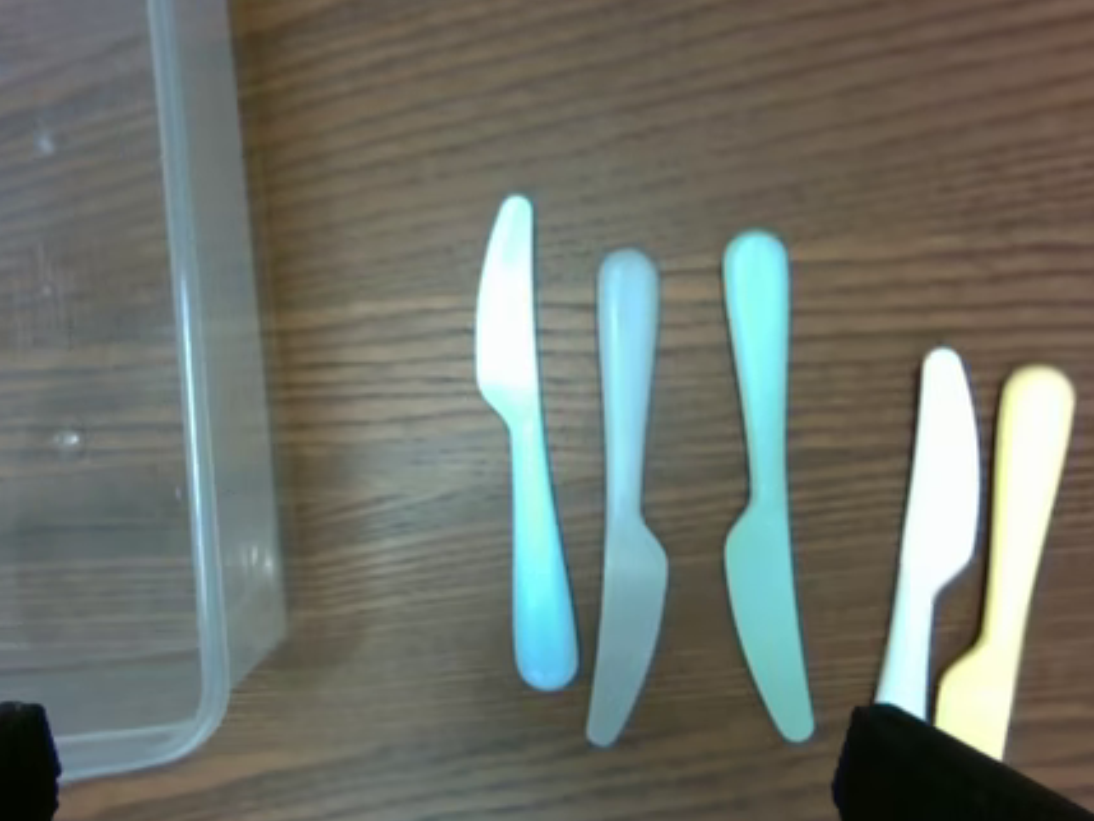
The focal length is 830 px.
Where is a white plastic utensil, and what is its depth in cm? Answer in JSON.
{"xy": [942, 498], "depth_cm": 28.0}
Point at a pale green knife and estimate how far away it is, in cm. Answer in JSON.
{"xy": [756, 256], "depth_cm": 29.0}
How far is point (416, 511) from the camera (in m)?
0.304
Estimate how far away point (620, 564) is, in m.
0.293
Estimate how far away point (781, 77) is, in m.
0.295
